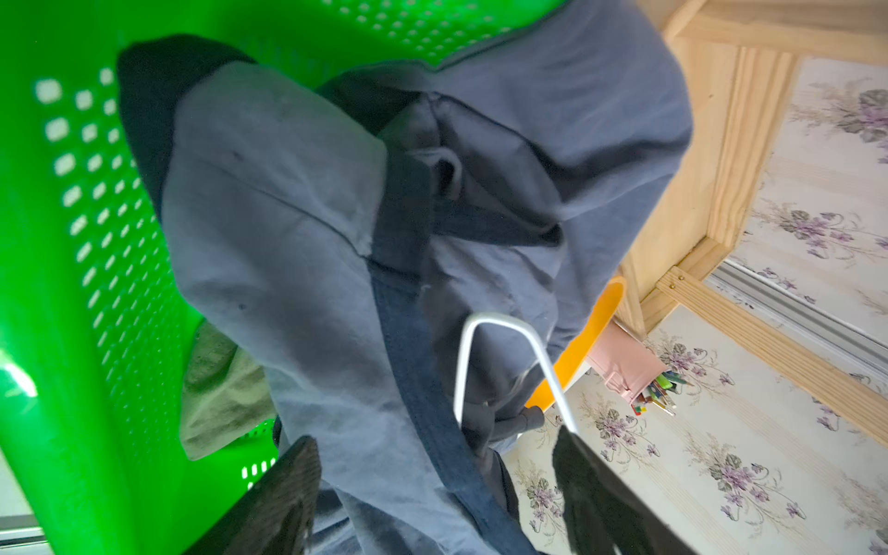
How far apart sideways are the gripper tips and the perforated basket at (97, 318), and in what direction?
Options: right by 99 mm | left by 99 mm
left by 99 mm
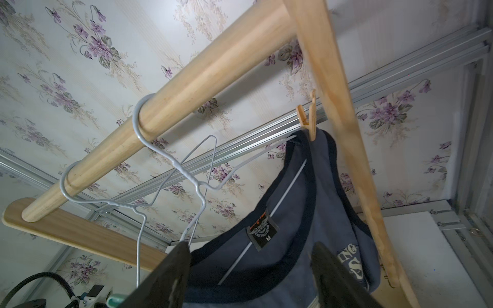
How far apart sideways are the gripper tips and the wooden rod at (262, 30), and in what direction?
Right by 7 mm.
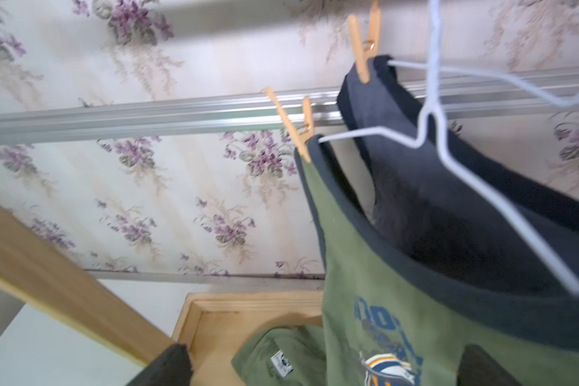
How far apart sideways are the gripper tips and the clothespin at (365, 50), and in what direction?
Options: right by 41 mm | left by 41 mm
right by 41 mm
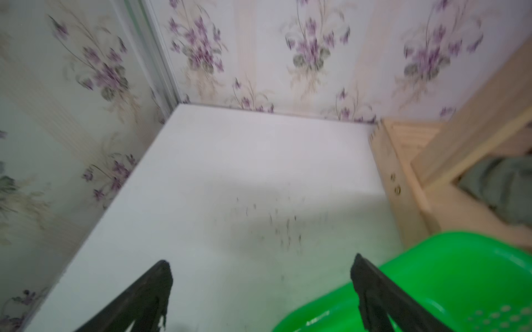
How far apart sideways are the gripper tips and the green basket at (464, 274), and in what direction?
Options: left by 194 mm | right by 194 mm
right by 194 mm
